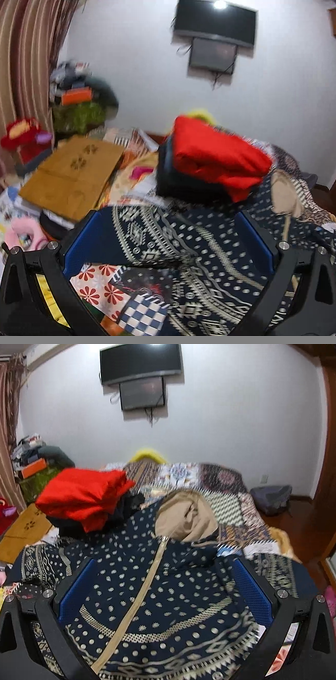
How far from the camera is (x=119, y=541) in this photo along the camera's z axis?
39.1 cm

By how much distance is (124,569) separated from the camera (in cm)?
32.8

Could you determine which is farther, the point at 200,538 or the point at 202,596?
the point at 200,538

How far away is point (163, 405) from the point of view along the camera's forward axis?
1.152 meters

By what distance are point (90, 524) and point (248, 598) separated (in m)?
0.374

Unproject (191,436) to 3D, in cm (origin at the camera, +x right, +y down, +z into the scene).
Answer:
(22.2, -68.8, 134.6)

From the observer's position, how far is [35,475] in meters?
1.122

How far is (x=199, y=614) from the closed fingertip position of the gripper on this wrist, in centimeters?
14.9

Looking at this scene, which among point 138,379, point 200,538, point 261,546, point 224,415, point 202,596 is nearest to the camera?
point 202,596

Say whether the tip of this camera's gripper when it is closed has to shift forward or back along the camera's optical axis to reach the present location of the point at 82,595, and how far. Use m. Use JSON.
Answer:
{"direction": "back", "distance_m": 0.052}

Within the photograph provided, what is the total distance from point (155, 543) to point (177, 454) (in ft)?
4.096

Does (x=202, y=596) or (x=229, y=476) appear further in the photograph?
(x=229, y=476)

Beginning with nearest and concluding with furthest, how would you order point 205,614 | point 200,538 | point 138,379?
1. point 205,614
2. point 200,538
3. point 138,379

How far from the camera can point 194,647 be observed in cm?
14.6

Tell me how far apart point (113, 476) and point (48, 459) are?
1.400 meters

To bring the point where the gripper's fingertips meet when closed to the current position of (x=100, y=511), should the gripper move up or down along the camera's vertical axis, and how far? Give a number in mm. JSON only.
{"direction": "up", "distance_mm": 40}

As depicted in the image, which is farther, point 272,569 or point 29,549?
point 29,549

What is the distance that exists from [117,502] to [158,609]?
26.9 centimetres

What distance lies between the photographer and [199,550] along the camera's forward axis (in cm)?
34.5

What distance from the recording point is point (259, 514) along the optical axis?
4.443 feet

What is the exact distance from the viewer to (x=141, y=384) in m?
1.027

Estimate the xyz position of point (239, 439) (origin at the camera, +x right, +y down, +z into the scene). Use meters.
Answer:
(0.685, -0.690, 1.310)

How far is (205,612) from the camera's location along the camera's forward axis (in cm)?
20.6

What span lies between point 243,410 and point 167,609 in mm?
1595

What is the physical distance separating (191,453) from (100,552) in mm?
1315

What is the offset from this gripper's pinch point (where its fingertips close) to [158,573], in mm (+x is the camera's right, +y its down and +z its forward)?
(-18, 93, 195)

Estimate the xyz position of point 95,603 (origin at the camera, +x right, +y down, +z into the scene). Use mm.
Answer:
(-137, 175, 247)
